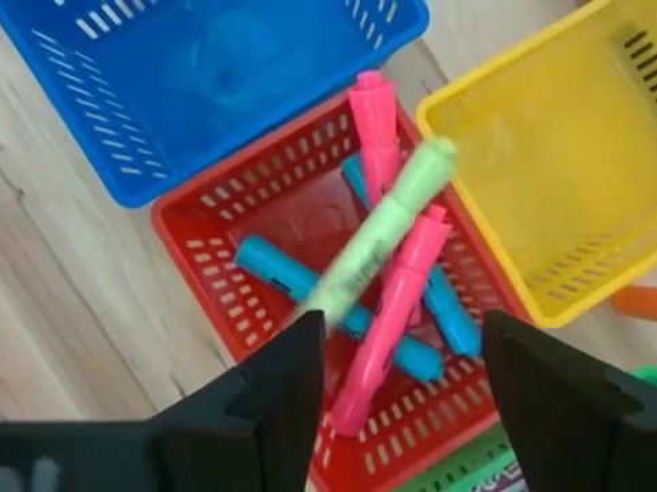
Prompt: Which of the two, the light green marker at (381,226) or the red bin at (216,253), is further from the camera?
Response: The red bin

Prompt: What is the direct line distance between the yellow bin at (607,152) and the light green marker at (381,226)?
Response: 152 millimeters

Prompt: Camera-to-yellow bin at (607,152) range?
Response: 235 millimeters

